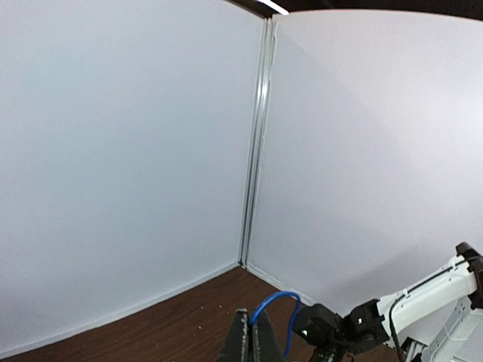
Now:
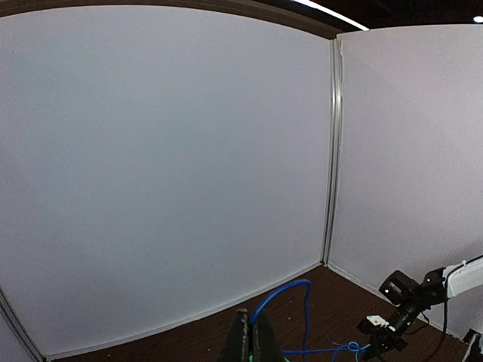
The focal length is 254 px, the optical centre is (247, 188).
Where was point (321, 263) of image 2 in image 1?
[239, 264]
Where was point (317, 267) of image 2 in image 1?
[234, 268]
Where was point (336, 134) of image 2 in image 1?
[260, 122]
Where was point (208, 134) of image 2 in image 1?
[106, 109]
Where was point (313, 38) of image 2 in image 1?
[245, 15]
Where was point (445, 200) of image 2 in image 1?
[380, 199]
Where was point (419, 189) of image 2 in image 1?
[350, 186]
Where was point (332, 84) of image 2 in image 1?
[260, 67]
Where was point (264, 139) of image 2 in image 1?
[173, 119]
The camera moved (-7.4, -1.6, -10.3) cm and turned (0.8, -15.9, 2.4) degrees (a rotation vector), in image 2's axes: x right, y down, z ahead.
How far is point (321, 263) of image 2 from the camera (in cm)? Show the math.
Match in image 1: (239, 264)
Lens distortion: small
With the camera's turn undone = (239, 264) rotated by (-0.8, 15.9, -2.4) degrees = (314, 269)
Parallax in x = 314 − 321 = -7 px, too small to triangulate
Depth by eye ≈ 108.5 cm
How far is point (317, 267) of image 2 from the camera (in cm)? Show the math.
Match in image 1: (234, 268)
Lens distortion: small
With the camera's turn undone = (234, 268) rotated by (-0.8, 15.9, -2.4) degrees = (309, 273)
Parallax in x = 309 − 317 = -8 px, too small to triangulate
Depth by eye ≈ 103.7 cm
